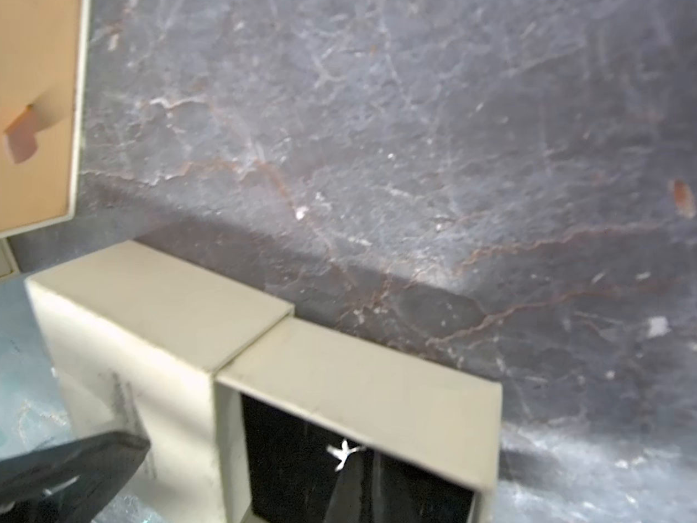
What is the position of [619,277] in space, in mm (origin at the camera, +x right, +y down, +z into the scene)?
(55, 3, 73)

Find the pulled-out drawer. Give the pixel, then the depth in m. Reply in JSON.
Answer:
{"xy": [359, 385], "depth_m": 0.094}

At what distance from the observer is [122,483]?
13.8cm

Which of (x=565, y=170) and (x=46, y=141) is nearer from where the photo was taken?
(x=565, y=170)

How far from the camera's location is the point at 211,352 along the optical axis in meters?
0.100

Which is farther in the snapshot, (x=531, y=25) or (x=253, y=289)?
(x=253, y=289)

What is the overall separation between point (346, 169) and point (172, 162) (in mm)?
65

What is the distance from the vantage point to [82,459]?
5.02 inches

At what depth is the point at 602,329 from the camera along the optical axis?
0.256 ft

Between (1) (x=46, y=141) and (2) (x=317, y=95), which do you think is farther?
(1) (x=46, y=141)

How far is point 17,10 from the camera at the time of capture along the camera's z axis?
108mm

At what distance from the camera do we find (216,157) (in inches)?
4.54

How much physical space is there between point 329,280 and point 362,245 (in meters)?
0.016

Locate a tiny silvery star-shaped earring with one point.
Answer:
(341, 454)

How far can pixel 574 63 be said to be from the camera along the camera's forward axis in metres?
0.066

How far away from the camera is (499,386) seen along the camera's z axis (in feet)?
0.308

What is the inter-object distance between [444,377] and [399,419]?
0.018 m

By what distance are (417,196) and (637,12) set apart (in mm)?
49

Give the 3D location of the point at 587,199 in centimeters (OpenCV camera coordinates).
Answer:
(4.7, -1.1, 7.2)
